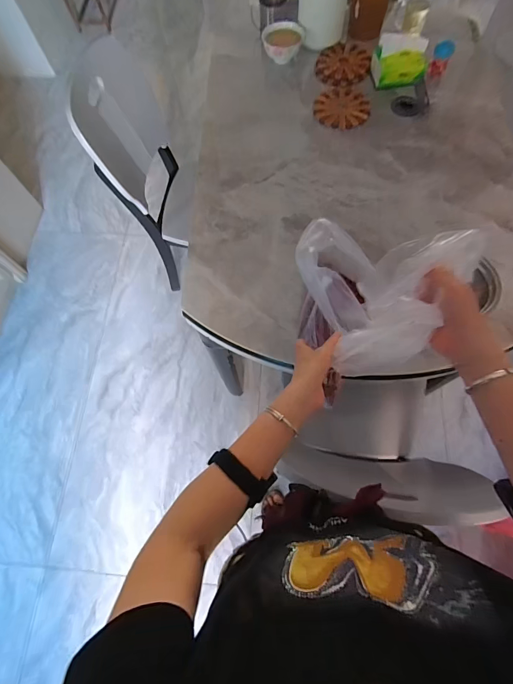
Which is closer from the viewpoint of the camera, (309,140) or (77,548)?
(309,140)

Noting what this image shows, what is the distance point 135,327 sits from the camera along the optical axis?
1.600 m

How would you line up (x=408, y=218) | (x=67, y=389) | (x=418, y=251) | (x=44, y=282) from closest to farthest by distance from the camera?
1. (x=418, y=251)
2. (x=408, y=218)
3. (x=67, y=389)
4. (x=44, y=282)

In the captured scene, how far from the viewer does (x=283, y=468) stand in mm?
584

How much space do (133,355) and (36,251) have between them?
0.769 metres

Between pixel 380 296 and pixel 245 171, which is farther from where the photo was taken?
pixel 245 171

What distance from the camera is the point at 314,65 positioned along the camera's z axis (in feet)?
3.474

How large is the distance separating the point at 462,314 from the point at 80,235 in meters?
1.859

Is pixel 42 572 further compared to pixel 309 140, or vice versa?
pixel 42 572

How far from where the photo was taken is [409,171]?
881mm

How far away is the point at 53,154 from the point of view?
1.973 m

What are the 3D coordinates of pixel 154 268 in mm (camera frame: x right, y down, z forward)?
(-484, -350, 1676)

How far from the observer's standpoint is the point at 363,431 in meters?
1.072

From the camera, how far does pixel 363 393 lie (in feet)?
3.557

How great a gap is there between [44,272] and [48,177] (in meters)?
0.614

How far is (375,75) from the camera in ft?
3.303

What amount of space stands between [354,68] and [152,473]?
1553 millimetres

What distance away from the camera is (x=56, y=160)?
1.961m

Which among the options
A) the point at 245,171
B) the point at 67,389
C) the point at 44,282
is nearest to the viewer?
the point at 245,171

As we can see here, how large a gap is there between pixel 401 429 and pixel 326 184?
2.290ft

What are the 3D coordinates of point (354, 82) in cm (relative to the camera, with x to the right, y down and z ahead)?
(28.4, -75.3, 102.5)

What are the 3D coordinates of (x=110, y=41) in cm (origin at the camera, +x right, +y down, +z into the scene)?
(-43.9, -90.7, 106.3)

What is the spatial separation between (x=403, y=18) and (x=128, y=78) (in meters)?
0.880
